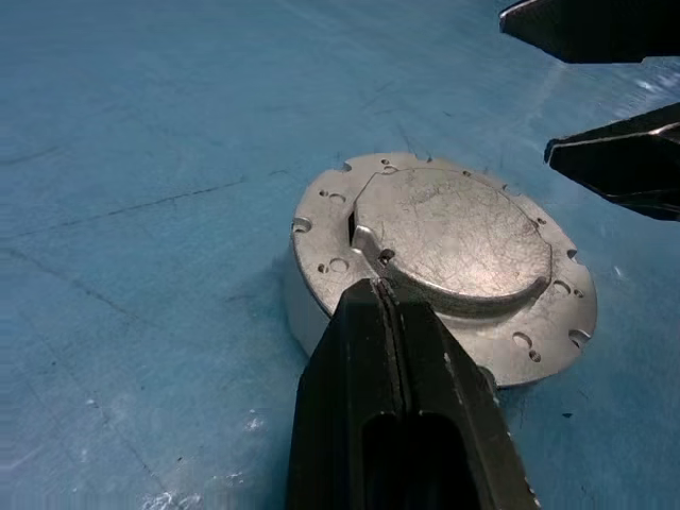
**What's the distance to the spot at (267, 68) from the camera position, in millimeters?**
270

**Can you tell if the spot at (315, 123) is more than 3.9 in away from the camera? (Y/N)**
Y.

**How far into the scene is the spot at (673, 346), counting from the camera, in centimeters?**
18.0

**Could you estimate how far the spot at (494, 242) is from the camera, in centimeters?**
12.5

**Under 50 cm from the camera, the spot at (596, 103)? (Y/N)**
Y.

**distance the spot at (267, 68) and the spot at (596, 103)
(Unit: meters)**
0.290

